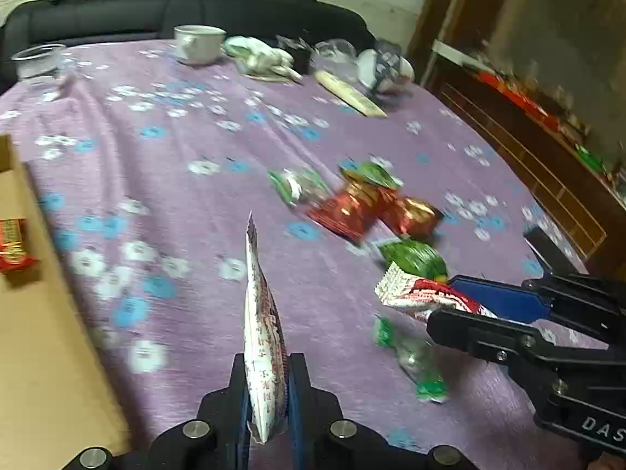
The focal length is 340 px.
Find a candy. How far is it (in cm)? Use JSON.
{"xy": [9, 249], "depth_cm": 16.1}
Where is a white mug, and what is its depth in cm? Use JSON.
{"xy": [200, 43], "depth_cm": 43.8}
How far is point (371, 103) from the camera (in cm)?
46.7
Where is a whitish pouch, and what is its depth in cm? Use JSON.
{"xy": [264, 340], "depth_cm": 10.6}
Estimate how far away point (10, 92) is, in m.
0.33
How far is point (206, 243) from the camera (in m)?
0.22
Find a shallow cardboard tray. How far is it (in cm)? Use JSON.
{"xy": [3, 417], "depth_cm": 11.6}
